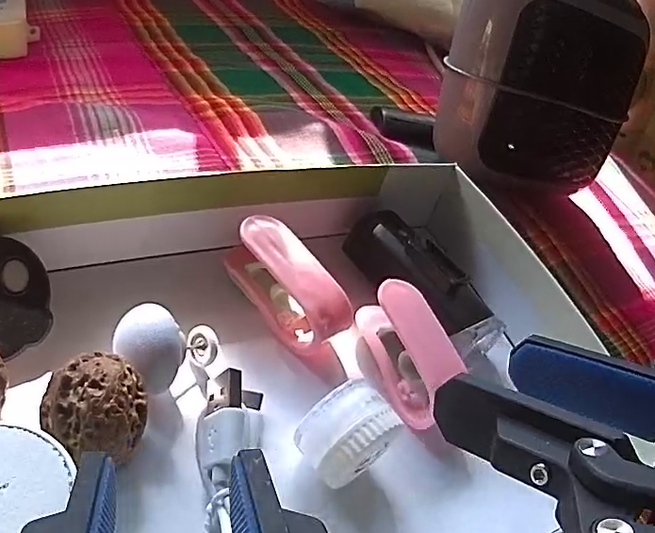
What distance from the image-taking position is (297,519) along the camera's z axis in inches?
3.76

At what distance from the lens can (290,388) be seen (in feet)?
0.593

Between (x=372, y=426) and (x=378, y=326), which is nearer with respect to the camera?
(x=372, y=426)

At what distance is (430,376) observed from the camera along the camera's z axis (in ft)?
0.571

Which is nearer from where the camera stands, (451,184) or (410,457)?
(410,457)

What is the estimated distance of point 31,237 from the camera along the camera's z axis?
169 millimetres

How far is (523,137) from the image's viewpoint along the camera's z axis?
0.958 ft

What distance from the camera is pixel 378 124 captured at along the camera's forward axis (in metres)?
0.335

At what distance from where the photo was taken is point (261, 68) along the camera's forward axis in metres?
0.358

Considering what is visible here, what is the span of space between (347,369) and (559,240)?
177mm

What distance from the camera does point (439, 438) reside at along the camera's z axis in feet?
0.607

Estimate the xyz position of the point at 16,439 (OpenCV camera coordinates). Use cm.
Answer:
(-6.6, 3.7, 10.8)

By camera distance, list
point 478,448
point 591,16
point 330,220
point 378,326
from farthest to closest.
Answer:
point 591,16, point 330,220, point 378,326, point 478,448

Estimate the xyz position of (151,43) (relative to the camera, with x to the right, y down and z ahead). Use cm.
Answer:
(-10.7, -14.8, 34.9)

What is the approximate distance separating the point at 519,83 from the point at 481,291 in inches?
4.31

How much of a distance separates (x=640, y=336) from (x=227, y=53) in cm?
29.9

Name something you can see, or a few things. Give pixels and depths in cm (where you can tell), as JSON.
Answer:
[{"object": "shallow white box", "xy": [124, 218], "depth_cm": 18.4}, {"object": "white USB cable", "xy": [228, 435]}]

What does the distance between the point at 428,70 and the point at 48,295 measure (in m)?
0.364
